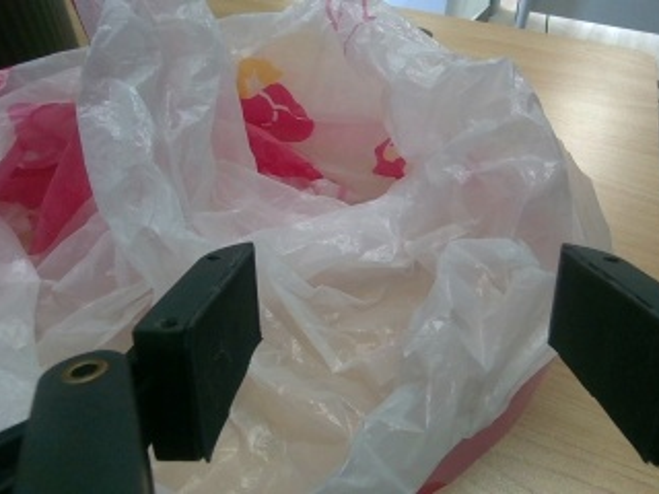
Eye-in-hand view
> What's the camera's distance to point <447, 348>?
4.4 in
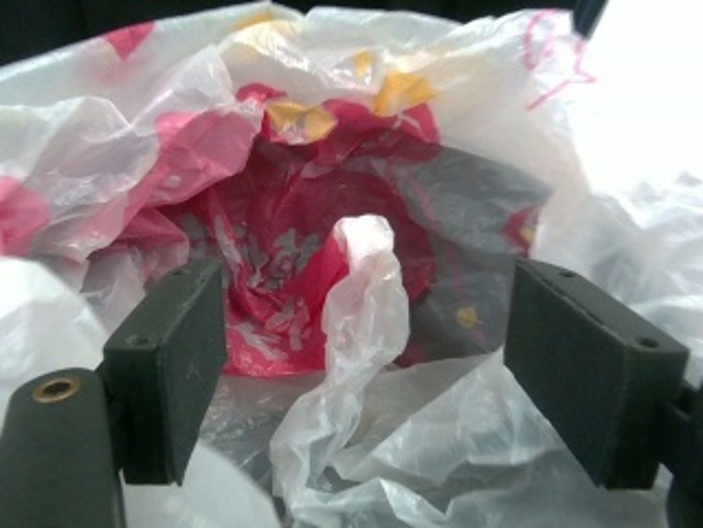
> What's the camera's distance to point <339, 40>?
8.7 in
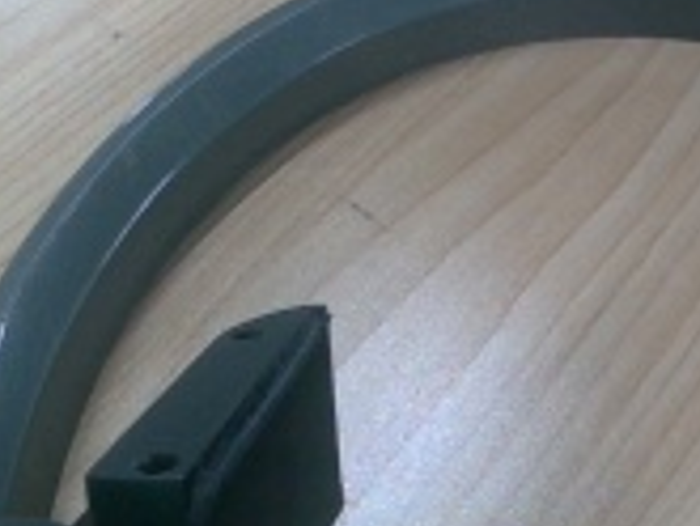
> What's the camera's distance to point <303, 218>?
7.7 in
